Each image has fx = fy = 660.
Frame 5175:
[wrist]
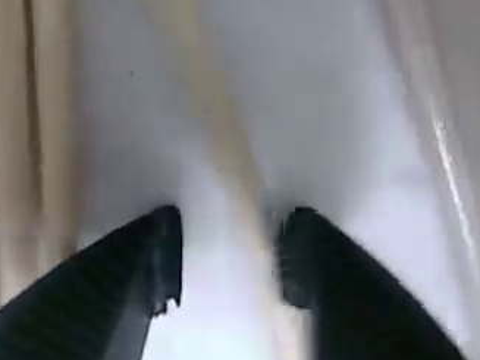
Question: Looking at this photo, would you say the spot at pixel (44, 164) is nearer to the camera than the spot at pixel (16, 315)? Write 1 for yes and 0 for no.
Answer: 0

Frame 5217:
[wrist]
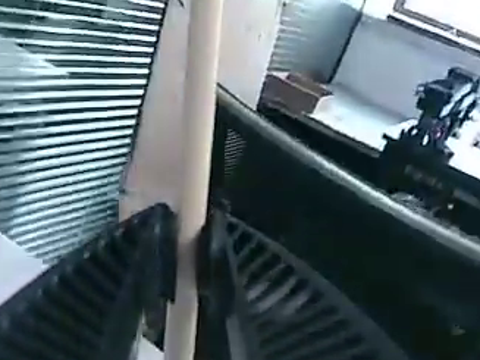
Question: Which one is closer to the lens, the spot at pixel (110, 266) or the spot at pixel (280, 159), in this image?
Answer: the spot at pixel (110, 266)

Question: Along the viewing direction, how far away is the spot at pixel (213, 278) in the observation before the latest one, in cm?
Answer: about 13.9 cm

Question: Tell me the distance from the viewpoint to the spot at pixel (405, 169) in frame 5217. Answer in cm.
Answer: about 113.8 cm

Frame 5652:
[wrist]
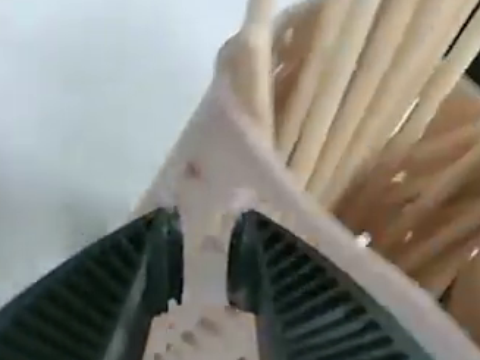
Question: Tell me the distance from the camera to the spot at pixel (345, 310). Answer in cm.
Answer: about 10.4 cm

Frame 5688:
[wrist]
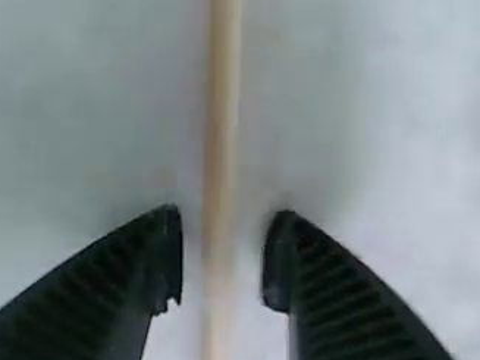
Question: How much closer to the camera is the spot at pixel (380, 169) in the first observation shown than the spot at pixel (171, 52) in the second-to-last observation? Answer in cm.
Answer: 23.6 cm

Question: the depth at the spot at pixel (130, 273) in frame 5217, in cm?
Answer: about 11.2 cm

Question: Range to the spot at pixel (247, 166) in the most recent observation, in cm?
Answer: about 13.6 cm

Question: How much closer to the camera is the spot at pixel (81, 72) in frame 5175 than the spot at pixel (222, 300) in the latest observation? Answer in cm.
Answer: 2.3 cm

